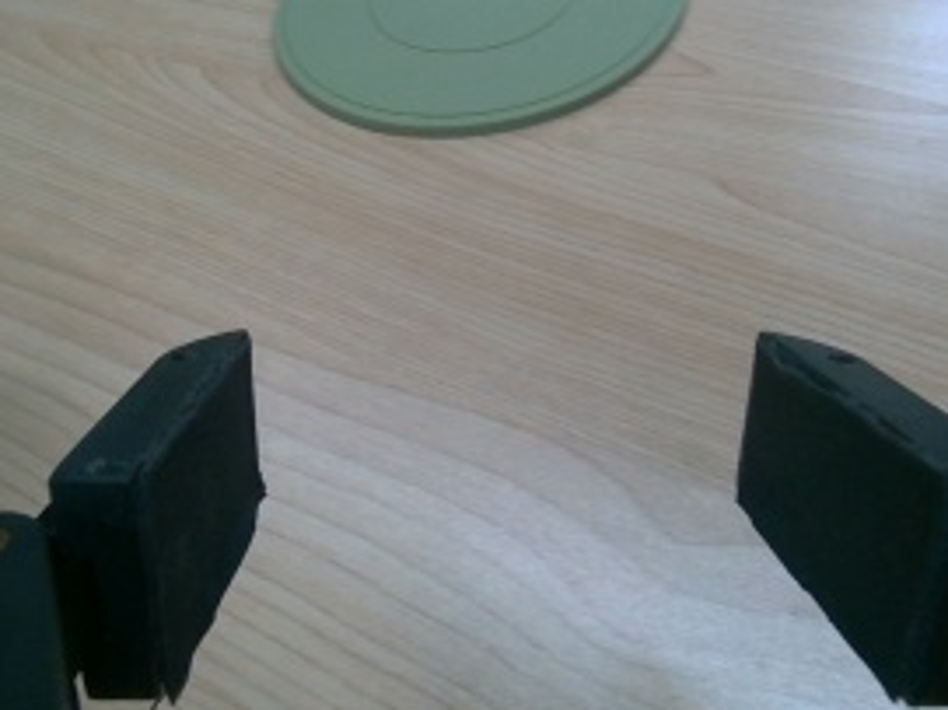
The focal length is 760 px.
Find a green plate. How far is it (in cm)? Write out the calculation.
Pixel: (463, 26)
Edge pixels: (278, 27), (676, 27)
Size in pixels = 676 - 278 = 398 px
Physical size ≈ 15.2 cm
Depth = focal length * physical size / size in pixels = 760 * 15.2 / 398 = 29.0 cm
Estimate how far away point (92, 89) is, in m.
0.307
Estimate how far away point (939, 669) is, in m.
0.071
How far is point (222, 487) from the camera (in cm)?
8.6
